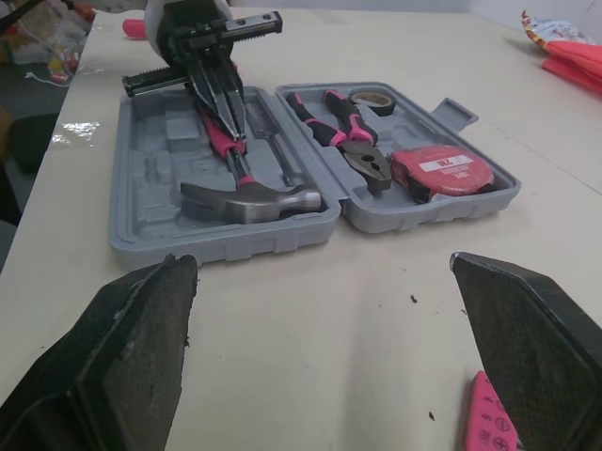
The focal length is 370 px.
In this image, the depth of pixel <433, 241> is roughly 23 centimetres.
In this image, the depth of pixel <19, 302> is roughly 17 centimetres.
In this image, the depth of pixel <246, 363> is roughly 16 centimetres.
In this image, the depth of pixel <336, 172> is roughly 24 centimetres.
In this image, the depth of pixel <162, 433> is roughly 7 centimetres.
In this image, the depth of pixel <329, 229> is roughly 20 centimetres.
